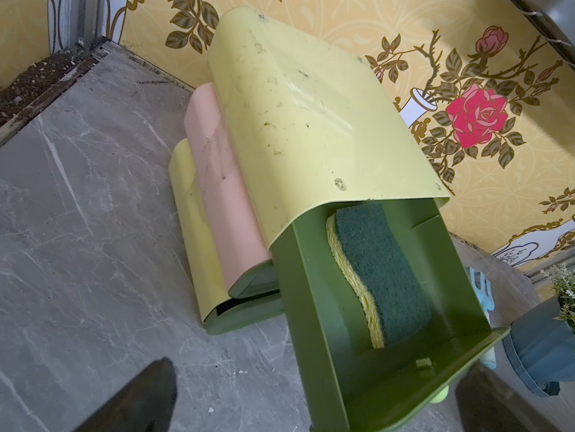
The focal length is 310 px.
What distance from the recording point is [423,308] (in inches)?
10.49

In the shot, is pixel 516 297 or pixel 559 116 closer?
pixel 559 116

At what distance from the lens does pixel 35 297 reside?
285mm

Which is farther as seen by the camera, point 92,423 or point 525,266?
point 525,266

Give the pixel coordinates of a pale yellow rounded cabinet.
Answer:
(299, 120)

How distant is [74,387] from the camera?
0.873 ft

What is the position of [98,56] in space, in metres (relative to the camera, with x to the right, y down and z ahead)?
(-0.286, -0.229, 0.484)

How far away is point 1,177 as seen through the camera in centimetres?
32.3

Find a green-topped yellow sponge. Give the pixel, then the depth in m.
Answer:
(384, 272), 0.255 m

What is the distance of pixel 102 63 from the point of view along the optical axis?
1.540 ft

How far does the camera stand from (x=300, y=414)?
0.336 m

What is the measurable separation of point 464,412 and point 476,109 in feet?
1.948

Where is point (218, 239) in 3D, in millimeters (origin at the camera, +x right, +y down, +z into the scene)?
(-61, 19, 283)

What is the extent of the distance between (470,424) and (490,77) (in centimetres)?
58.3

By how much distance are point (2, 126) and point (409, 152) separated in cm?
45.8

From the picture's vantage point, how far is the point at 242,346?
0.347 metres

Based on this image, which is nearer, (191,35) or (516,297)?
(191,35)

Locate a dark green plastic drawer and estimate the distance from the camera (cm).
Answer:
(310, 319), 18.3 cm

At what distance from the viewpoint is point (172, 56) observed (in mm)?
534

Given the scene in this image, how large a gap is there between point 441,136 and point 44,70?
0.669 m

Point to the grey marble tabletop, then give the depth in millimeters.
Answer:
(38,247), 306 millimeters
